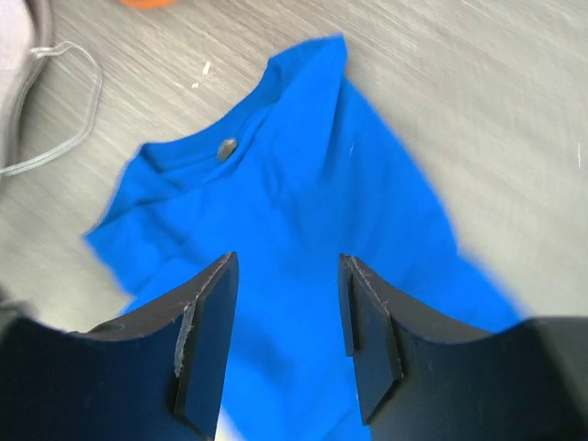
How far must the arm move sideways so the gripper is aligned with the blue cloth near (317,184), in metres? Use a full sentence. I need to move sideways to line up with the blue cloth near (317,184), and the move is 0.019 metres right.
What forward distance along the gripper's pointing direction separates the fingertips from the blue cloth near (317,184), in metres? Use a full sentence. Only counting the approach direction, the blue cloth near (317,184) is forward of the fingertip plane by 0.117 metres.
